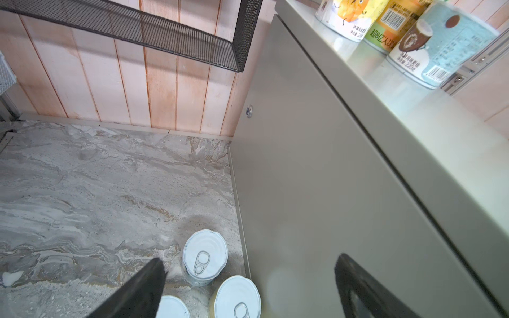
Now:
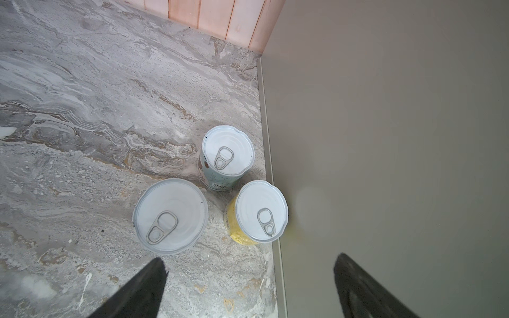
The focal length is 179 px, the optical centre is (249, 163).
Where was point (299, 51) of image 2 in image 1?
[253, 159]
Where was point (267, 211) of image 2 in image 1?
[243, 306]
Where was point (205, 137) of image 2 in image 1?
[185, 246]
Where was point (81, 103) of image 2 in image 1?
[79, 231]
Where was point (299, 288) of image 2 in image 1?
out of view
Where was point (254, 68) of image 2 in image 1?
[226, 155]
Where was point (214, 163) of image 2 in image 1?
[193, 270]
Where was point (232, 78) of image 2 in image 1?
[207, 170]
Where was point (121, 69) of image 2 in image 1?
[112, 189]
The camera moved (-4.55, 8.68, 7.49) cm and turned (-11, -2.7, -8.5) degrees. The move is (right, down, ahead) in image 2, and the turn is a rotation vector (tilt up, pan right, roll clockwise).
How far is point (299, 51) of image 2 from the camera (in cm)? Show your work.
Same point in image 1: (253, 159)
Lens distortion: small, but non-square pixels can throw off triangulation
Depth ≈ 26.9 cm
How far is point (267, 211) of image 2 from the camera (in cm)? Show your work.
Same point in image 1: (243, 306)
Lens distortion: small, but non-square pixels can throw off triangulation
Depth ≈ 23.5 cm
